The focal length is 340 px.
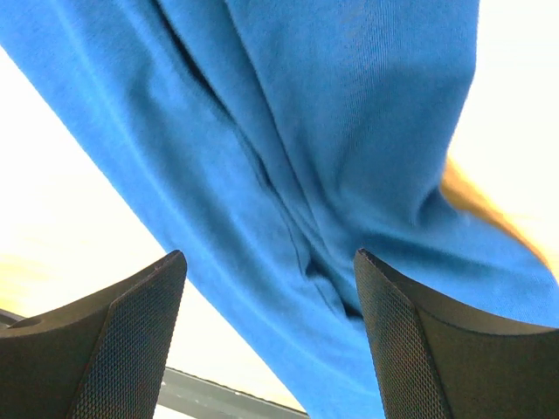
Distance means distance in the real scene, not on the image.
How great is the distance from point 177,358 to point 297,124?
1.004ft

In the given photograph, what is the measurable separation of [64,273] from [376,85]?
31.7cm

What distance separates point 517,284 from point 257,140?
0.137 m

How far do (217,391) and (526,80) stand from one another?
391 mm

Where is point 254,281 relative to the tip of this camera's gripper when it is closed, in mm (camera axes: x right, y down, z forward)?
(-11, 23, 61)

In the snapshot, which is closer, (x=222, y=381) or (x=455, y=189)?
(x=455, y=189)

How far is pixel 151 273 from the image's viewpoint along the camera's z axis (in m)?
0.115

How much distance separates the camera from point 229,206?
18.5 cm

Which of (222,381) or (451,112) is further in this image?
(222,381)

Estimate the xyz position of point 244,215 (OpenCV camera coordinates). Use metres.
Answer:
(-0.020, 0.002, 0.186)

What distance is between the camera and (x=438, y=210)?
14.8cm

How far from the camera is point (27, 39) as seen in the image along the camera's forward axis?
15.9 centimetres

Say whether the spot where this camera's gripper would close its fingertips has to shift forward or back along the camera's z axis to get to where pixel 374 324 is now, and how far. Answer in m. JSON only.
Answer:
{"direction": "back", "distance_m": 0.030}

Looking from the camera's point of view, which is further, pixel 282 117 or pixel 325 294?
pixel 325 294

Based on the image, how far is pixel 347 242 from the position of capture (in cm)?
17.1

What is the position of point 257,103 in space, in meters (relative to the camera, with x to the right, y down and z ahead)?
(-0.010, -0.045, 0.143)

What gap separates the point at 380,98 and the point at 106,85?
116 mm

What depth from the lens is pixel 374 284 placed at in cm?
11.9

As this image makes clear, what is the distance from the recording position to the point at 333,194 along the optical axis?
15.9 cm

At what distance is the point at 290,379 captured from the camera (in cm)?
28.1

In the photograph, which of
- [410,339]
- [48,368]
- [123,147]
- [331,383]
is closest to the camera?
[48,368]

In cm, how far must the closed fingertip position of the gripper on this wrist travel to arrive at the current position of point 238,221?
4.6

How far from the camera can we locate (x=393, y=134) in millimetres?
134

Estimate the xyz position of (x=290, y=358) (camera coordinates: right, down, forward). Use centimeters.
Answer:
(0.6, 11.2, 26.1)

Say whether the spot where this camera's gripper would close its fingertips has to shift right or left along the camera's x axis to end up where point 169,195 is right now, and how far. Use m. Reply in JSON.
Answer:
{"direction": "left", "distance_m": 0.053}

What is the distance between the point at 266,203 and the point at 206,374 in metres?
0.259

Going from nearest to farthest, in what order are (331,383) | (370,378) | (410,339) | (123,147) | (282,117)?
(410,339), (282,117), (123,147), (370,378), (331,383)
